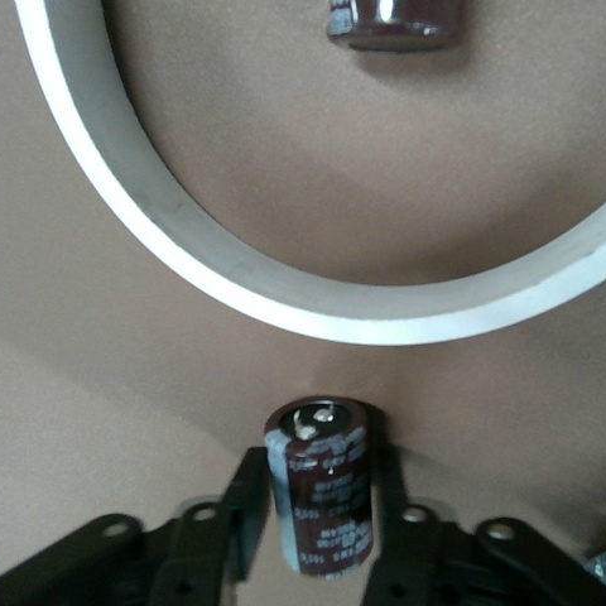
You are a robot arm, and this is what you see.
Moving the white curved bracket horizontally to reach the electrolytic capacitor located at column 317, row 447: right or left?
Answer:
right
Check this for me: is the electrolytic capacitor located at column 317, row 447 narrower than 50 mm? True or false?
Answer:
true
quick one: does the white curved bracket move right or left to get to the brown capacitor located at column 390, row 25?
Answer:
right
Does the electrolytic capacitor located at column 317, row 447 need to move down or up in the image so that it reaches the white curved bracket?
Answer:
up
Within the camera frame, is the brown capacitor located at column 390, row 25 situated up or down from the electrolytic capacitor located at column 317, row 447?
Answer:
up
